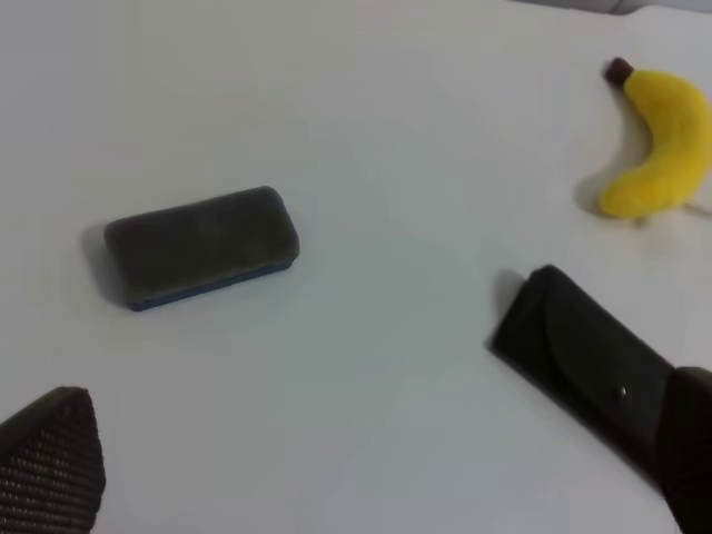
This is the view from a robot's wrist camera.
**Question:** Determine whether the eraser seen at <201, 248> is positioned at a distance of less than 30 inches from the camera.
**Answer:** yep

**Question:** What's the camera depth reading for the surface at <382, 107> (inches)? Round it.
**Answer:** 21

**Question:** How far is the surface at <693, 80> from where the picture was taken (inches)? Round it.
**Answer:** 27

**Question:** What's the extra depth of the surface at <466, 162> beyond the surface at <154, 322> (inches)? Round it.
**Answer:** 5

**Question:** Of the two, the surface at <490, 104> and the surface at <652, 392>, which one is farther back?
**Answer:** surface at <490, 104>

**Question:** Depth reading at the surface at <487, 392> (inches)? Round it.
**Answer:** 18

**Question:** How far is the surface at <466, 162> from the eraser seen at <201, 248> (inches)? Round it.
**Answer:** 9

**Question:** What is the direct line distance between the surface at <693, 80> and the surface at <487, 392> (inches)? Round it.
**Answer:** 17

